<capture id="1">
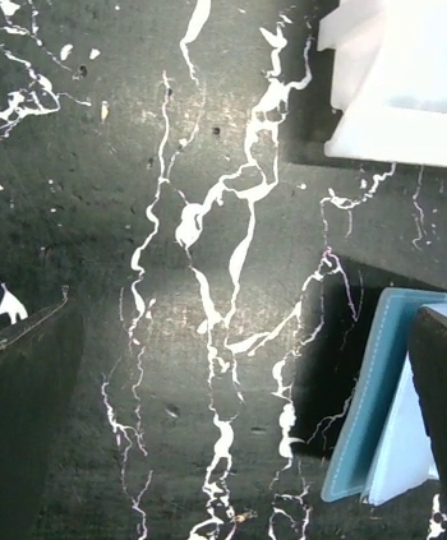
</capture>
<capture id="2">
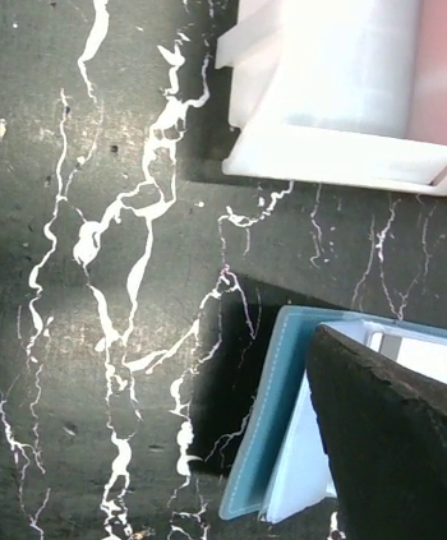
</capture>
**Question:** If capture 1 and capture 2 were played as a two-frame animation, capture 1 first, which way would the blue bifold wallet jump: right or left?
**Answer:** left

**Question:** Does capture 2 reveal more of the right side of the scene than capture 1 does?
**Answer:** yes

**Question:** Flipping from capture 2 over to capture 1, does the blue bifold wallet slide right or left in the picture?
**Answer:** right

